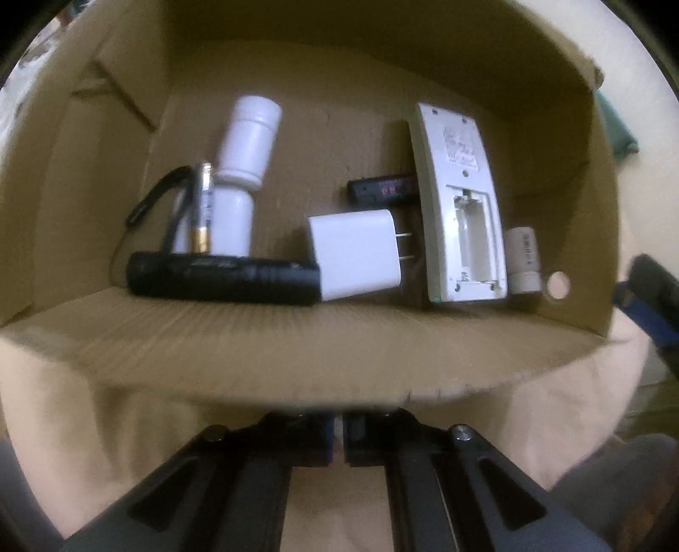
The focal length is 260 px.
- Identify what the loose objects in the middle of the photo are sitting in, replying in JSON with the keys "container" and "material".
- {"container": "open box", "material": "cardboard"}
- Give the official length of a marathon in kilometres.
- 42.195 km
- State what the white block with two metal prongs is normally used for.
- Charging devices from a wall outlet
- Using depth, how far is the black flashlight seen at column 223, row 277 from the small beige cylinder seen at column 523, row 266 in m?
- 0.172 m.
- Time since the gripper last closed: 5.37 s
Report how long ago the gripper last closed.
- 5.37 s
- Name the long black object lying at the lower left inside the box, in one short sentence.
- It is a black flashlight with a wrist strap.
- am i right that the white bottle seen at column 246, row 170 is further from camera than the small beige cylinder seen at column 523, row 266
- No.
